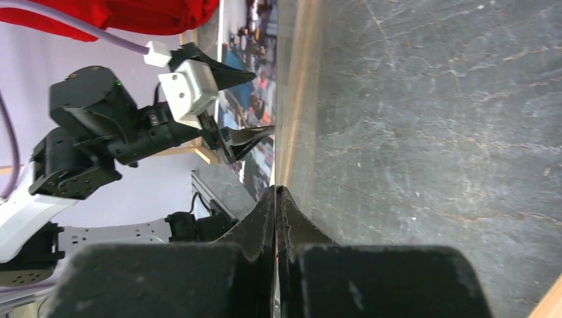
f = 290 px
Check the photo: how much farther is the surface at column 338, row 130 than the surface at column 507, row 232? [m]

roughly 0.13 meters

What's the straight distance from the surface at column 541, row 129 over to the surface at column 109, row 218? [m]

roughly 0.99 meters

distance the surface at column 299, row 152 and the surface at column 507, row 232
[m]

roughly 0.25 meters

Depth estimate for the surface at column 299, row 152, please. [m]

roughly 0.40 meters

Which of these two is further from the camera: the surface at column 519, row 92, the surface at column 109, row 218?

the surface at column 109, row 218

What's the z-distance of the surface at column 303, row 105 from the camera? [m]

roughly 0.39 meters

